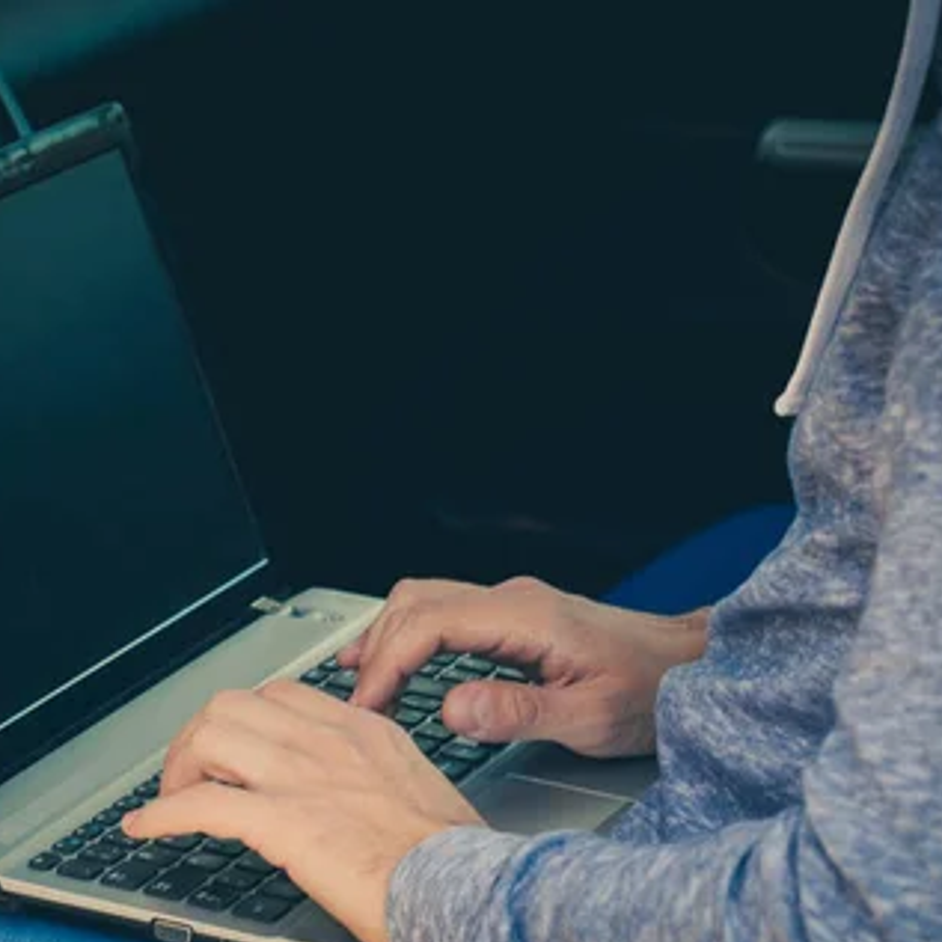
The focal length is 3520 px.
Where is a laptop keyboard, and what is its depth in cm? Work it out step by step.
Pixel: (227, 857)
Edge pixels: (72, 881), (524, 679)
Apparent size = sqrt((524 - 72)^2 + (881 - 679)^2) = 495 px
True size ≈ 19.9 cm
Depth = focal length * true size / apparent size = 3520 * 19.9 / 495 = 141.5 cm
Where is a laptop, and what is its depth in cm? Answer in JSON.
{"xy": [43, 545], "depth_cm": 154.1}
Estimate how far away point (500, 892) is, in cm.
122.4
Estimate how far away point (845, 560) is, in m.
1.24
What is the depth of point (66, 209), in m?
1.57
